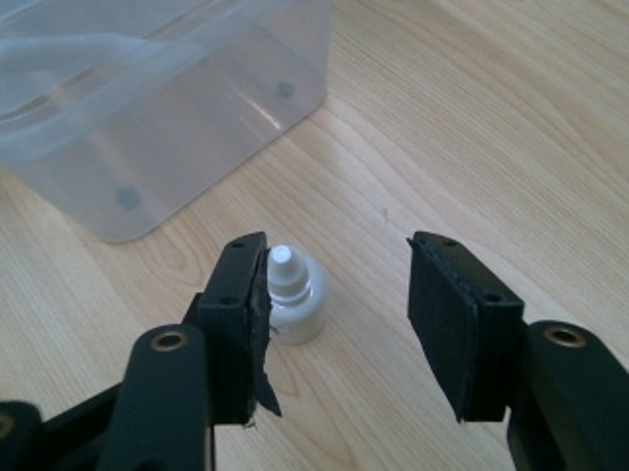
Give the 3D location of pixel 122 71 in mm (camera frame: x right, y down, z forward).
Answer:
(-69, -59, 152)

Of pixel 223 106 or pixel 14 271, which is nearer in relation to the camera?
pixel 223 106

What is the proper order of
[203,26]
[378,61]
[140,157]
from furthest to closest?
[378,61]
[140,157]
[203,26]

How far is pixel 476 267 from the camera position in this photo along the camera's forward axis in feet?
0.276

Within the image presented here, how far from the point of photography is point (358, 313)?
21.8 cm

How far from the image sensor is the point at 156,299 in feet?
0.727

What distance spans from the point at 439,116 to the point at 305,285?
0.532ft

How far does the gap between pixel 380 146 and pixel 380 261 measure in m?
0.074

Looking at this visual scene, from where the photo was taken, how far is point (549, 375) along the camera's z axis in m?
0.060

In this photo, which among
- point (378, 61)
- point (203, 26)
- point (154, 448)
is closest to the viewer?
point (154, 448)

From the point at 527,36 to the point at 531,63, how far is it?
0.025 meters

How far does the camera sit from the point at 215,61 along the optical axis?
7.08 inches

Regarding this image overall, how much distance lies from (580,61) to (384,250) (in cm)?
19.3

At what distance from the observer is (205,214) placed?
0.790 ft

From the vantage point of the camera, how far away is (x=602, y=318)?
0.217m

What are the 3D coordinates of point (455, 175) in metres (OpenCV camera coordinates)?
(0.082, -0.035, 0.251)

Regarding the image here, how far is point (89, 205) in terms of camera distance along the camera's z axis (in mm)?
195

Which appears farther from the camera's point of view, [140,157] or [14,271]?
[14,271]

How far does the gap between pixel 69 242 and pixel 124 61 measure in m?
0.128

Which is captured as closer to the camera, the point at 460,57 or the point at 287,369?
the point at 287,369

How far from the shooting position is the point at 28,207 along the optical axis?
0.244m

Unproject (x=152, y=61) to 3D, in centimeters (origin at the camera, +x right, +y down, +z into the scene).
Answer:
(-6.1, -6.5, 15.8)
